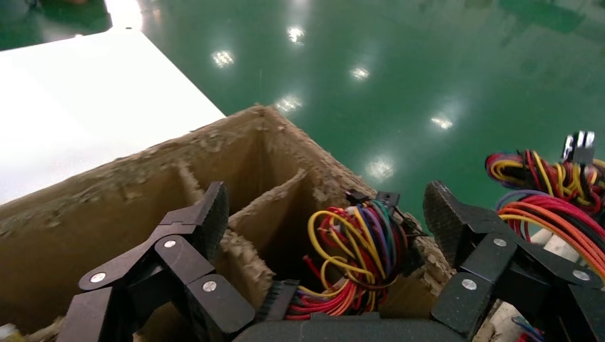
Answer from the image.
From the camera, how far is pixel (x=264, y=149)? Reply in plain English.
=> Along the camera's viewing axis, pixel (x=264, y=149) is 38.2 centimetres out.
